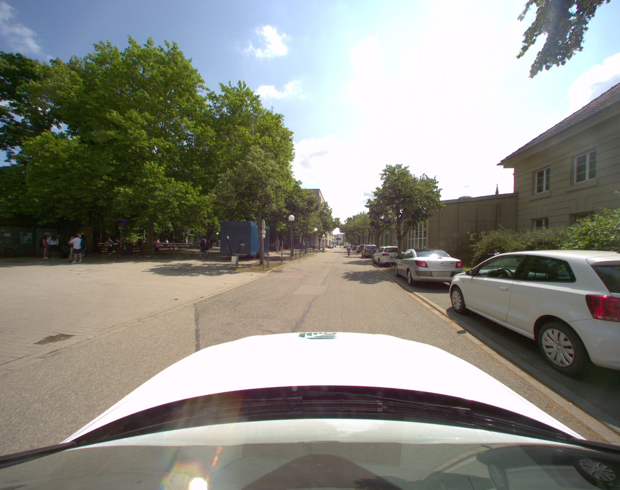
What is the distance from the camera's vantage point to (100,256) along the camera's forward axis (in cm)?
1890

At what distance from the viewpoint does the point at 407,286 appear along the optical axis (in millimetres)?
8674

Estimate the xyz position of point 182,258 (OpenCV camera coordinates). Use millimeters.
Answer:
(-9944, 1038, 18492)

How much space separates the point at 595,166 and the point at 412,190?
8.58 m

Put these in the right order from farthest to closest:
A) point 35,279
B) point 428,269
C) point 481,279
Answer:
1. point 35,279
2. point 428,269
3. point 481,279

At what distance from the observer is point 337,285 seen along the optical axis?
29.8 ft

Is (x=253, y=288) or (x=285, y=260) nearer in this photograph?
(x=253, y=288)

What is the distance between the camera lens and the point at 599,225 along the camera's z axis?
19.9 ft

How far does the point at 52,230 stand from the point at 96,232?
923 cm

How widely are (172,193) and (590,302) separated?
20.4m

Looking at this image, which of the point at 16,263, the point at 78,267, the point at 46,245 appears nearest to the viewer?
the point at 78,267

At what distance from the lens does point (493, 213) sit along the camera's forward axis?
16629 mm

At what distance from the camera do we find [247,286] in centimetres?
882

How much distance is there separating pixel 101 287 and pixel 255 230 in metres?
11.7

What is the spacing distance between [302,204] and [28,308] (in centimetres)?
1778

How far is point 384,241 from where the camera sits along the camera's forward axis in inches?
1525

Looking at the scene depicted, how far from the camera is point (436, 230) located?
1718 centimetres

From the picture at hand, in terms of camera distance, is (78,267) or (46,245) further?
(46,245)

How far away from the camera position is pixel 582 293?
2.55 m

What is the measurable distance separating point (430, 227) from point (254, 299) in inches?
601

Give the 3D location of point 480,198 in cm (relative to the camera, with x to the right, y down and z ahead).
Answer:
(1239, -335, 1671)

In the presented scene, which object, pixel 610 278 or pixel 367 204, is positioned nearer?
pixel 610 278

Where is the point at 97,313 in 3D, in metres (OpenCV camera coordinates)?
(-4.62, 1.46, 5.18)
